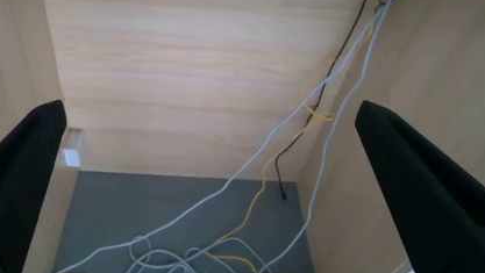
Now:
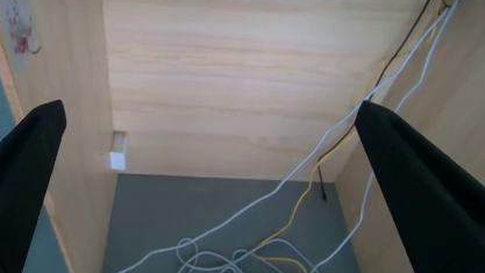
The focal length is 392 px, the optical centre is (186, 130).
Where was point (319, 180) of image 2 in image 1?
[277, 179]
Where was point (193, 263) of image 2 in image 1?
[145, 260]
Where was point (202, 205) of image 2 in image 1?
[160, 202]
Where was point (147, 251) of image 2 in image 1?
[99, 247]
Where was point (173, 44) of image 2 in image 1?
[118, 41]
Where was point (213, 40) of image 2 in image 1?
[156, 37]
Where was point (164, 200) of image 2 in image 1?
[122, 197]
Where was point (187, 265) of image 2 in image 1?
[138, 262]
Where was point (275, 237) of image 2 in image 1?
[229, 236]
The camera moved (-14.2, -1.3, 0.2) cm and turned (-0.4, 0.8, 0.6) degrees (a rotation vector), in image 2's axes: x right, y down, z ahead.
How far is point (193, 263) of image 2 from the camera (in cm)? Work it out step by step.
Same point in image 1: (145, 260)
Lens distortion: small
Corrected for the turn = (145, 260) rotated by (0.4, -0.8, -0.6) degrees = (141, 258)
Parallax in x = 141 - 193 = -52 px
Pixels from centre = 141 - 186 = -45 px
Depth = (focal length × move right - pixels from centre × move ahead) / parallax = (392 × (-14.2) - (-45) × 0.2) / (-52) = (-5566.4 - (-9)) / (-52) = -5557.4 / (-52) = 106.9 cm
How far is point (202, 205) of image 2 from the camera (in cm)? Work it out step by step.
Same point in image 1: (160, 202)
Lens distortion: small
Corrected for the turn = (160, 202) rotated by (0.4, -0.8, -0.6) degrees = (155, 200)
Parallax in x = 155 - 202 = -47 px
Pixels from centre = 155 - 186 = -31 px
Depth = (focal length × move right - pixels from centre × move ahead) / parallax = (392 × (-14.2) - (-31) × 0.2) / (-47) = (-5566.4 - (-6.2)) / (-47) = -5560.2 / (-47) = 118.3 cm
